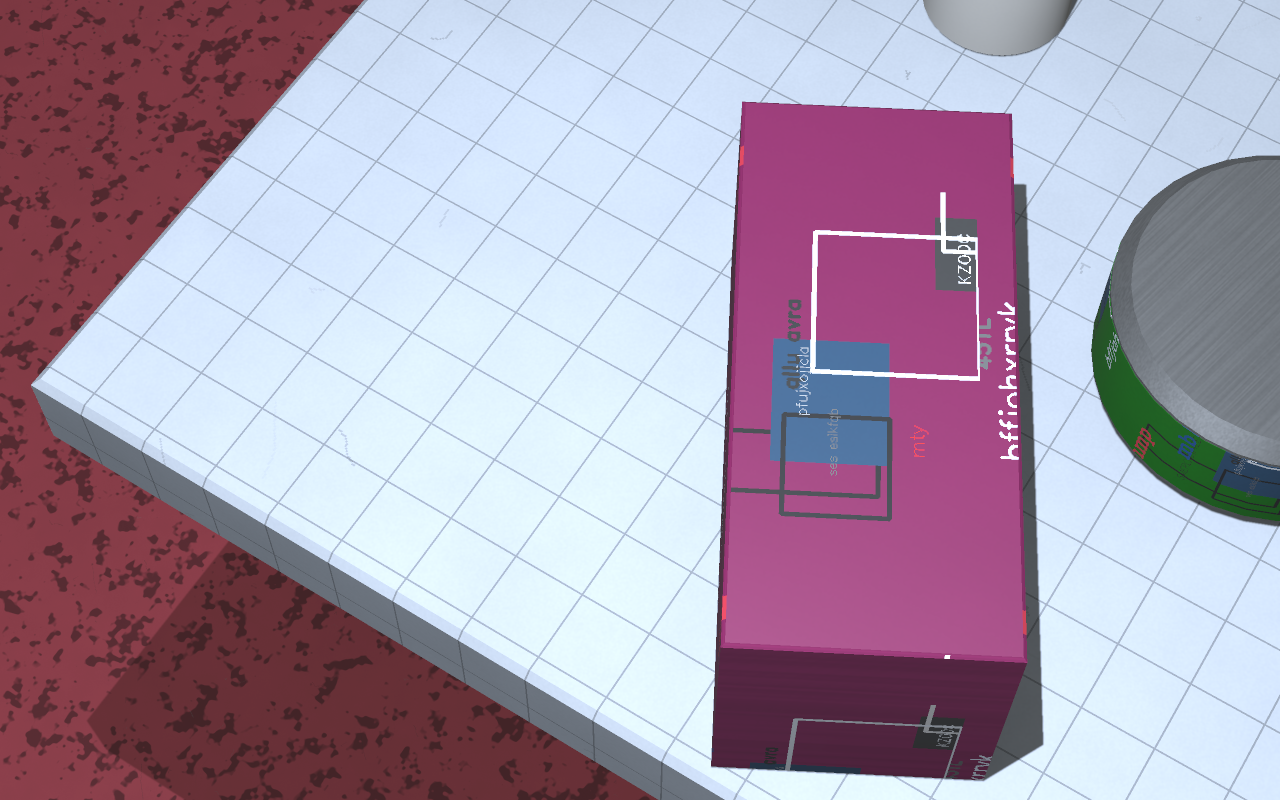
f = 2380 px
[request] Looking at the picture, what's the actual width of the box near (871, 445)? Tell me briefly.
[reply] I'd estimate 2.4 inches.
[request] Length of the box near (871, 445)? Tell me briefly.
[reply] I make the box near (871, 445) about 5.8 inches.
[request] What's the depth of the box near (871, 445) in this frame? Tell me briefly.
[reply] The camera is 19.3 inches from the box near (871, 445).
